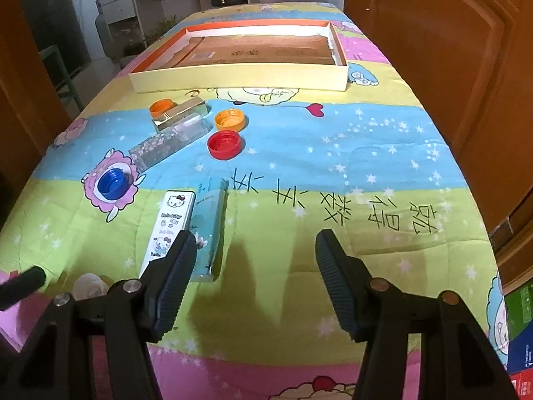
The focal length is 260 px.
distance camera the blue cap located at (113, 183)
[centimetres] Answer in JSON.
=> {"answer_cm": 20.8}
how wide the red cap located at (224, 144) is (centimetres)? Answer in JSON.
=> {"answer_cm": 3.2}
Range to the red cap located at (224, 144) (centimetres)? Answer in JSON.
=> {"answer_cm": 23.7}
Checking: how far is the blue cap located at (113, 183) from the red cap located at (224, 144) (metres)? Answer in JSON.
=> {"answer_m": 0.112}
